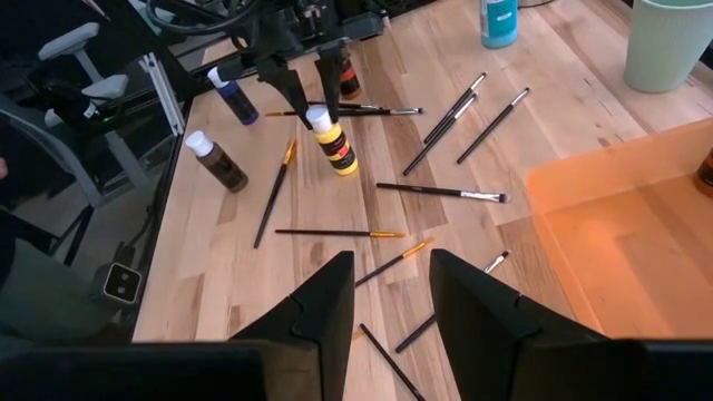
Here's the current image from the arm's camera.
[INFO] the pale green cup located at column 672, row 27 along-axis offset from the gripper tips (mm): 271
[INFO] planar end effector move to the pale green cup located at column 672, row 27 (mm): right by 272, up by 89
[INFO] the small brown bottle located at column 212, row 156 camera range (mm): 465
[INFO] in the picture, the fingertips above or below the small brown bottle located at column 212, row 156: below
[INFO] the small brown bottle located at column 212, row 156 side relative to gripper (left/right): left
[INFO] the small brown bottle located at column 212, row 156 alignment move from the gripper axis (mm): left by 207, down by 55
